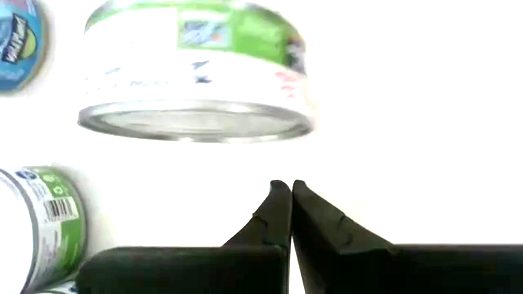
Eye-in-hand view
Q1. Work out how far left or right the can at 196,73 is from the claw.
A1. Left 2.6 cm

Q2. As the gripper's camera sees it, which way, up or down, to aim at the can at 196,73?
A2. Up

